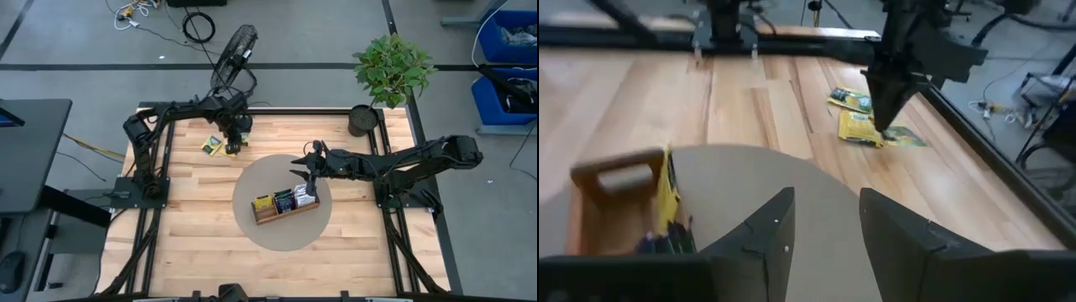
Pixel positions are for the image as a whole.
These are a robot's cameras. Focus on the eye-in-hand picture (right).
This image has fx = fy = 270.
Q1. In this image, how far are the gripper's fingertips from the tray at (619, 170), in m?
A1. 0.211

